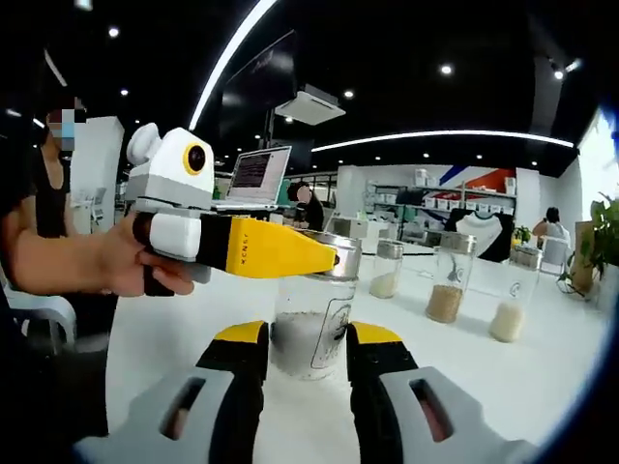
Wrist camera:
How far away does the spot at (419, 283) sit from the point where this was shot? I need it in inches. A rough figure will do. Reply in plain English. I'd estimate 15 in.
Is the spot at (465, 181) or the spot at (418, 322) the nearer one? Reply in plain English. The spot at (418, 322) is closer to the camera.
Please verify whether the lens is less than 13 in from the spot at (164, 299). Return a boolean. true
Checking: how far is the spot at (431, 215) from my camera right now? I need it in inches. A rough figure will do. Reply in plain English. It's about 176 in away.
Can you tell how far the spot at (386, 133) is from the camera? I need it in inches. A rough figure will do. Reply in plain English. It's 144 in away.
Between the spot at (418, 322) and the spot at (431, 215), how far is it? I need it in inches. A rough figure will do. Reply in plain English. roughly 205 in
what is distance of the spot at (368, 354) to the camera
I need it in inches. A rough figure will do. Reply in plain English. I'd say 3 in.
